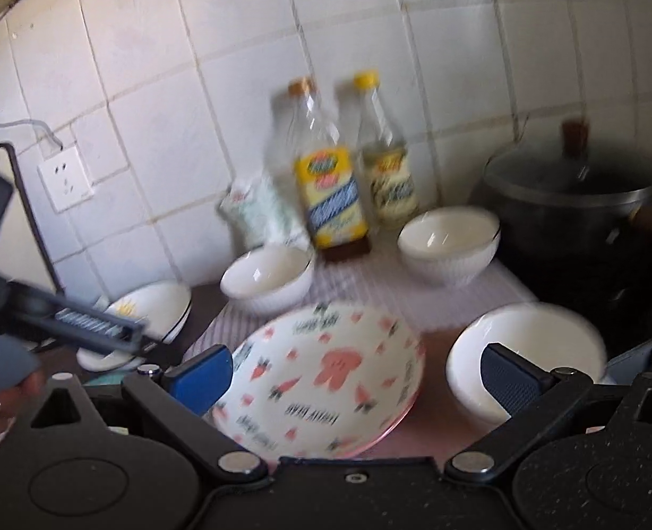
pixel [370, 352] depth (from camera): 39.1 centimetres.
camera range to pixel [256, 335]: 42.1 centimetres.
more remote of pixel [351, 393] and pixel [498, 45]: Pixel [498, 45].
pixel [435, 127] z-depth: 56.3 centimetres.
